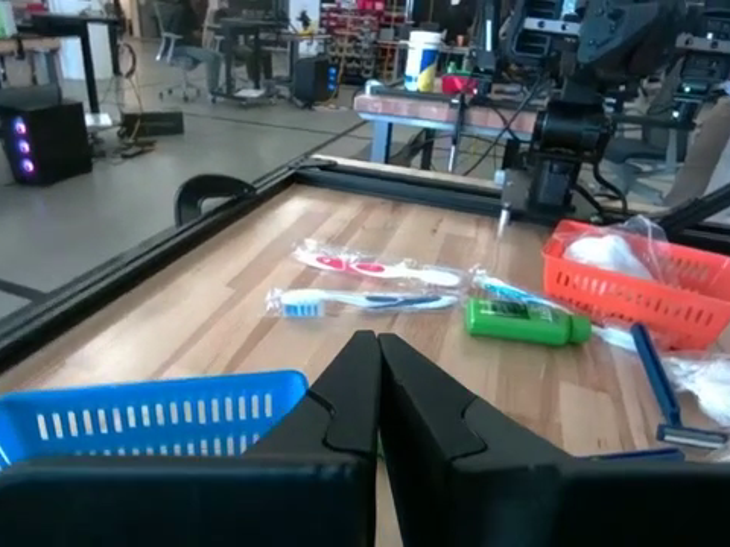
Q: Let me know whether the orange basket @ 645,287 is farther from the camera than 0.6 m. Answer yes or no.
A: No
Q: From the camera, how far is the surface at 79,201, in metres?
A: Maybe 2.96 m.
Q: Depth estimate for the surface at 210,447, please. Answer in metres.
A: That's 0.26 m.
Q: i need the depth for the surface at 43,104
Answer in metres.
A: About 3.09 m from the camera.
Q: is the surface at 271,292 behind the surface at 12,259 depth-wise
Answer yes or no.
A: No
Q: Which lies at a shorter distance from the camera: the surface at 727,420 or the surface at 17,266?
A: The surface at 727,420 is nearer the lens.
